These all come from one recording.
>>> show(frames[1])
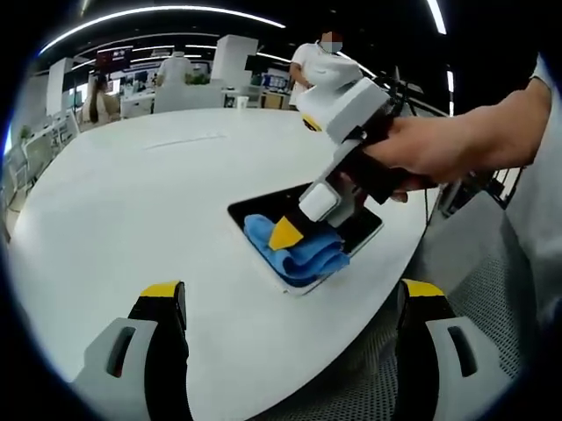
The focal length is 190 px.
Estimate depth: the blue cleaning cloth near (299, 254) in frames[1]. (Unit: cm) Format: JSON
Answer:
{"estimate_cm": 18.2}
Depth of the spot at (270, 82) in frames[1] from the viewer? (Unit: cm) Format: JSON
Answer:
{"estimate_cm": 417.6}
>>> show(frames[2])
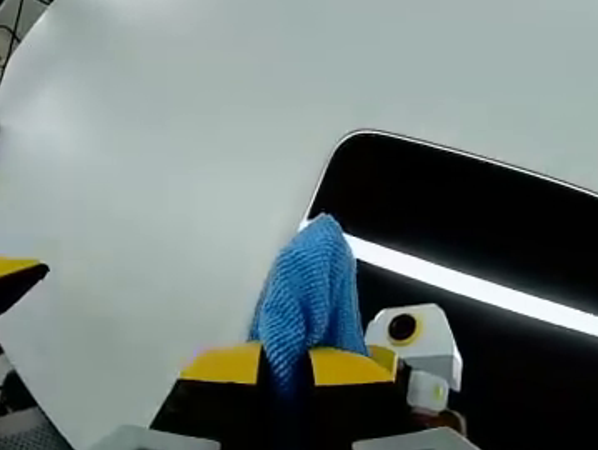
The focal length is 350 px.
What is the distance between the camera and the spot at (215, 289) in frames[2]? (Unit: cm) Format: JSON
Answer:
{"estimate_cm": 16.1}
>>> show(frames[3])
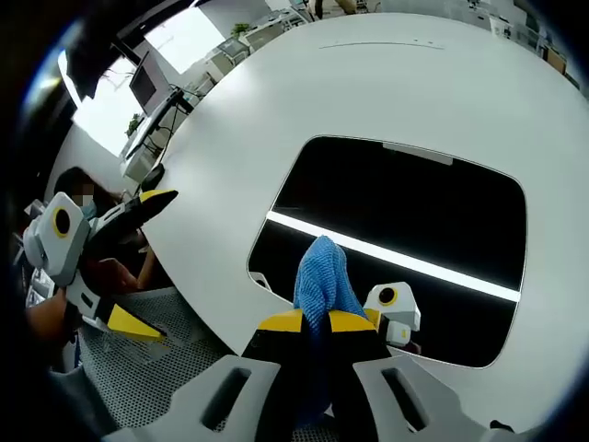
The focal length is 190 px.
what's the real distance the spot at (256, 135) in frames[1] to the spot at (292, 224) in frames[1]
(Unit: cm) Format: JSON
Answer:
{"estimate_cm": 57.0}
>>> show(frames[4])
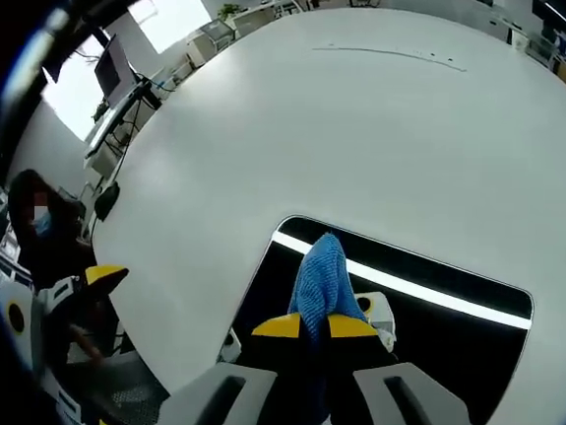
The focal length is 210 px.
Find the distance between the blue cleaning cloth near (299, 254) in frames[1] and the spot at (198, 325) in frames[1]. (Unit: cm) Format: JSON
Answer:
{"estimate_cm": 12.5}
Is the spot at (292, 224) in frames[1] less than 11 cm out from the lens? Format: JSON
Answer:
{"estimate": false}
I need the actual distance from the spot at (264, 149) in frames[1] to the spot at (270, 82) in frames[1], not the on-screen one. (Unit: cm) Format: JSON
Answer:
{"estimate_cm": 490.5}
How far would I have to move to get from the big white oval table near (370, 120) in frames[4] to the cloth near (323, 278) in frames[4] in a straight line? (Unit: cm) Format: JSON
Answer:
{"estimate_cm": 17.6}
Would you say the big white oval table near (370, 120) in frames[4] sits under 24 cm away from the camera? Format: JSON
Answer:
{"estimate": true}
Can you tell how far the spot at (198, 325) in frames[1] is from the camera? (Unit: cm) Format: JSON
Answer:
{"estimate_cm": 13.5}
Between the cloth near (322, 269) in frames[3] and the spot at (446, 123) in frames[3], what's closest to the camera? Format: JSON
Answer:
{"estimate": "cloth near (322, 269) in frames[3]"}
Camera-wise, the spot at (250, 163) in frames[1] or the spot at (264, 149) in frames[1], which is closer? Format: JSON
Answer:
{"estimate": "spot at (250, 163) in frames[1]"}
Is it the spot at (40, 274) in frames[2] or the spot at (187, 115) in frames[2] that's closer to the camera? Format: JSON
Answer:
{"estimate": "spot at (40, 274) in frames[2]"}
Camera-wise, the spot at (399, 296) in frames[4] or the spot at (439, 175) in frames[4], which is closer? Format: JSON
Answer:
{"estimate": "spot at (399, 296) in frames[4]"}
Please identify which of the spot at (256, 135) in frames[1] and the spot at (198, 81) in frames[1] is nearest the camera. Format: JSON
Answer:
{"estimate": "spot at (256, 135) in frames[1]"}
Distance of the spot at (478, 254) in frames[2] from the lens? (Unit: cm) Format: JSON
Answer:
{"estimate_cm": 12.9}
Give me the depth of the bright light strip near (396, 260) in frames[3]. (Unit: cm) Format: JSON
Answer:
{"estimate_cm": 12.3}
